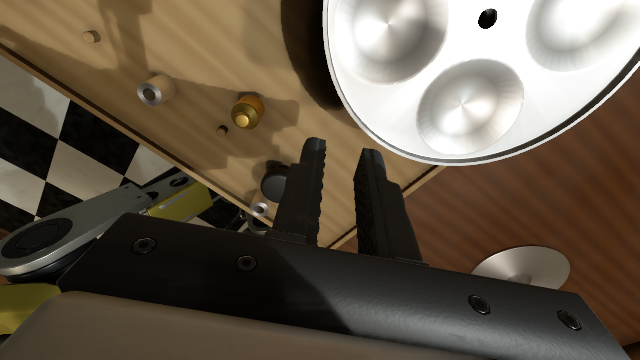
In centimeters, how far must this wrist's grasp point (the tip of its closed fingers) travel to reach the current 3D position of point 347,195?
13.1

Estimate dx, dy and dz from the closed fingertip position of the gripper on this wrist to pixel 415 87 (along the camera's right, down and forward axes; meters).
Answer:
(0.045, -0.044, 0.017)

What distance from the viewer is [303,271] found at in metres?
0.06

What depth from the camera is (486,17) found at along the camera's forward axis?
0.520 ft

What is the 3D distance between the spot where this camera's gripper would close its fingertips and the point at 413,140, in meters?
0.06

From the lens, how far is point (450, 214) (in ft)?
0.97

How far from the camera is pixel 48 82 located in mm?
228

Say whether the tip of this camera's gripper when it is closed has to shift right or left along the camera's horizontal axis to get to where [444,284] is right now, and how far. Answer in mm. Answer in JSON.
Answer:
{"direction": "right", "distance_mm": 17}

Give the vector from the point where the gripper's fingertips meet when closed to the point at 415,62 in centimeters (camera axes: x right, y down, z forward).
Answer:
(4.4, -5.6, 1.2)

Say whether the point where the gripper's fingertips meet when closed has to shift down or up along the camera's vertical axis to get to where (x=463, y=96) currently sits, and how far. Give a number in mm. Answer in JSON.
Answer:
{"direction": "up", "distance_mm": 42}

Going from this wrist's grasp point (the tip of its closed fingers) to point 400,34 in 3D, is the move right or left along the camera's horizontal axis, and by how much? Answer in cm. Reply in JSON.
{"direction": "right", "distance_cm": 3.5}

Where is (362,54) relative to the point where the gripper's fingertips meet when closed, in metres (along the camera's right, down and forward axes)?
(0.014, -0.062, 0.015)

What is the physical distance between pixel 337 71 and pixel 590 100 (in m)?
0.15

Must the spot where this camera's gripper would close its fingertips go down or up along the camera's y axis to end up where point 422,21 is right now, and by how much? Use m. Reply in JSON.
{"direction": "up", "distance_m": 0.076}

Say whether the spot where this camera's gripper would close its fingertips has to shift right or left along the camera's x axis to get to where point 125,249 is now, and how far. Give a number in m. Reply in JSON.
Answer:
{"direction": "left", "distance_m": 0.049}

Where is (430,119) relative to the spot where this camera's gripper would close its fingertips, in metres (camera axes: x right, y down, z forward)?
(0.061, -0.028, 0.034)

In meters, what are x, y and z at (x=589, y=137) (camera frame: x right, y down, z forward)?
(0.227, -0.036, 0.241)

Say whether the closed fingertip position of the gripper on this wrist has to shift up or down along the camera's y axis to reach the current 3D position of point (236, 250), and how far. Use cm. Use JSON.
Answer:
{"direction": "down", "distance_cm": 2.6}

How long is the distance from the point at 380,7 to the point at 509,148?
0.395 ft

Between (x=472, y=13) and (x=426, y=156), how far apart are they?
8.4 cm
